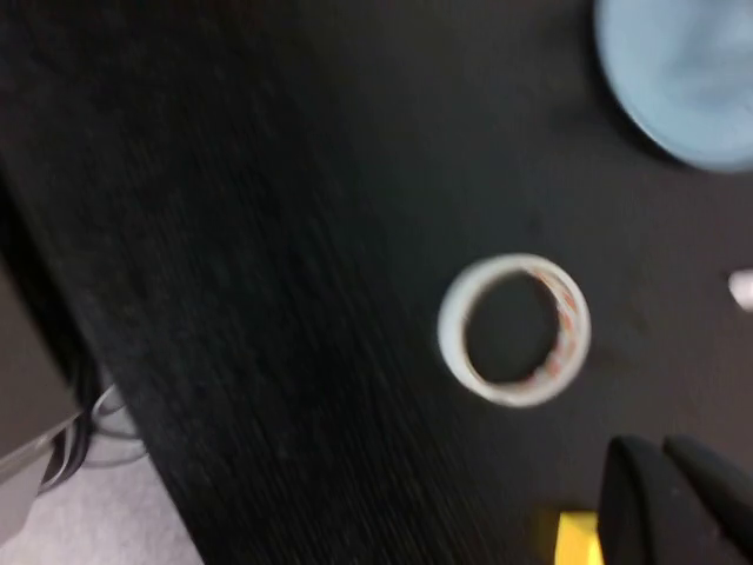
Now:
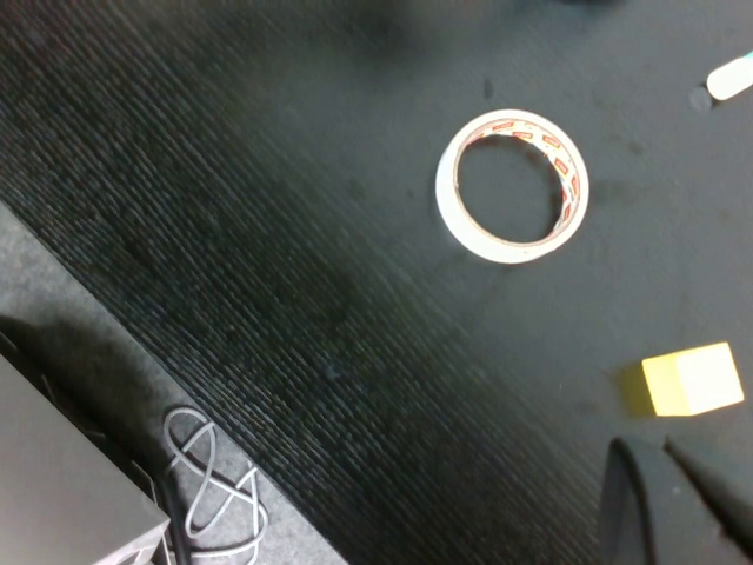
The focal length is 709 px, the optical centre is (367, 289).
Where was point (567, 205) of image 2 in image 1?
[556, 361]
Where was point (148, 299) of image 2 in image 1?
[132, 333]
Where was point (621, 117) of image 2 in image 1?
[642, 288]
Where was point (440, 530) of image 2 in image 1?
out of view
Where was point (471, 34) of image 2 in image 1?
[538, 161]
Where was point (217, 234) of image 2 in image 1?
[220, 288]
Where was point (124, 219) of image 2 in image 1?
[133, 246]
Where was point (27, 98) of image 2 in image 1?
[74, 86]
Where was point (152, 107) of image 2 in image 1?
[200, 138]
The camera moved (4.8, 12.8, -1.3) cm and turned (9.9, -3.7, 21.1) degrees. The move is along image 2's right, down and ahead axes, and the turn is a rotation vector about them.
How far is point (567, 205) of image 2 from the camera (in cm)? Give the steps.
Match in image 1: (556, 361)
Lens distortion: small
With the camera's turn undone = (556, 361) rotated by (-9.9, 3.7, -21.1) degrees = (647, 402)
Shift in y = 402 - 205 = 197 px
Pixels from centre = 402 - 289 = 113 px
Depth = (focal length * move down - pixels from centre * move ahead) / shift = (709 * 12.8 - 113 * (-1.3)) / 197 = (9075.2 - (-146.9)) / 197 = 9222.1 / 197 = 46.8 cm
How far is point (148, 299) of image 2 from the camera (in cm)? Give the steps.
Match in image 1: (132, 333)
Lens distortion: small
With the camera's turn undone = (132, 333) rotated by (-9.9, 3.7, -21.1) degrees = (228, 530)
Shift in y = 530 - 299 = 231 px
Pixels from centre = 530 - 289 = 241 px
Depth = (focal length * move down - pixels from centre * move ahead) / shift = (709 * 12.8 - 241 * (-1.3)) / 231 = (9075.2 - (-313.3)) / 231 = 9388.5 / 231 = 40.6 cm
